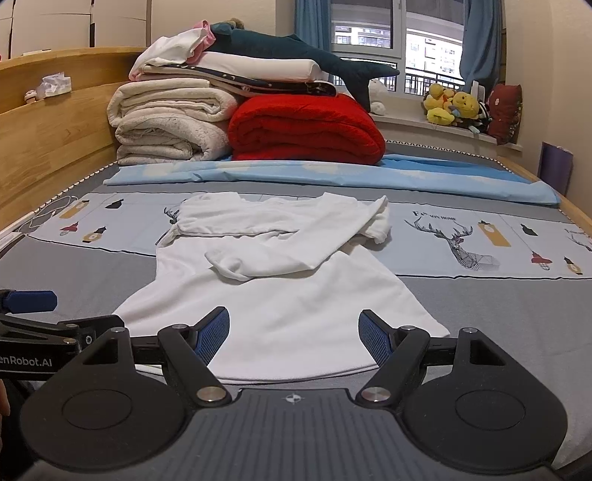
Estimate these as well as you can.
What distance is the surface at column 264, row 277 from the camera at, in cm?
43.0
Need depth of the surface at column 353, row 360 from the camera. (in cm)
30.7
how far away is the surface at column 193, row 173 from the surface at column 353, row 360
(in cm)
79.0
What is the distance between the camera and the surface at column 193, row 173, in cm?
87.4
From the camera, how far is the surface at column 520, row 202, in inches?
30.3
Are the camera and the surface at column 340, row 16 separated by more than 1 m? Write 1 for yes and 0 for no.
1
